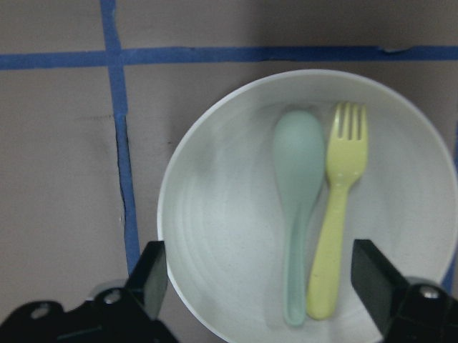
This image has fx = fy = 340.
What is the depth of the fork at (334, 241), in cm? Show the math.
Actual span: about 15.4 cm
Edge pixels: (324, 318), (354, 103)
Apparent span = sqrt((354 - 324)^2 + (318 - 103)^2) = 217 px
Distance from the camera = focal length * actual span / apparent span = 340 * 15.4 / 217 = 24.1 cm
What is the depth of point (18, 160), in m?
0.228
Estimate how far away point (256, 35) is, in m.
0.220
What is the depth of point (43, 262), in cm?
24.6
